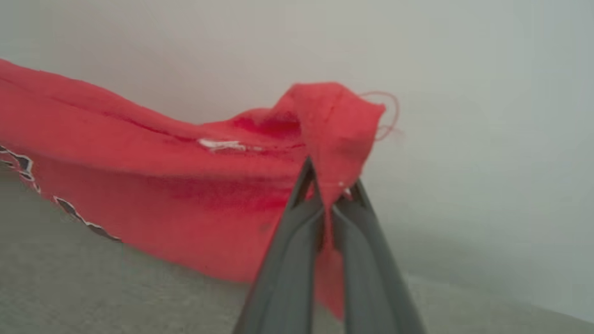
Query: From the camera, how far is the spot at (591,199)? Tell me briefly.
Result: The camera is 308 millimetres from the spot at (591,199).
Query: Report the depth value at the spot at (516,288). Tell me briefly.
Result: The depth is 422 millimetres.
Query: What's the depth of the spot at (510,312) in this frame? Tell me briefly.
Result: It's about 252 millimetres away.
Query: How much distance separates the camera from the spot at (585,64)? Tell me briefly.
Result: Somewhere near 233 millimetres.
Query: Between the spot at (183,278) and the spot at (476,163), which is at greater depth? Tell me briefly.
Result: The more distant is the spot at (476,163).
